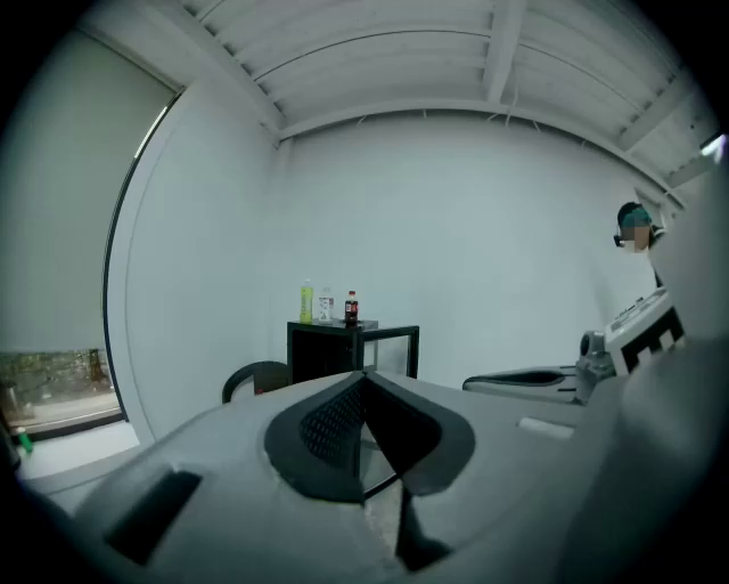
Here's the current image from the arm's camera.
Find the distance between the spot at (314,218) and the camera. 1232 mm
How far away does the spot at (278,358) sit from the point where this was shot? 1262 mm
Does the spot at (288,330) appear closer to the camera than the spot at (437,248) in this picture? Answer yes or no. Yes
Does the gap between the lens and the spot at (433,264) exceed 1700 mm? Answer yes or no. No
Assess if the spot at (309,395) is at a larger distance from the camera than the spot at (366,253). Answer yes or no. No
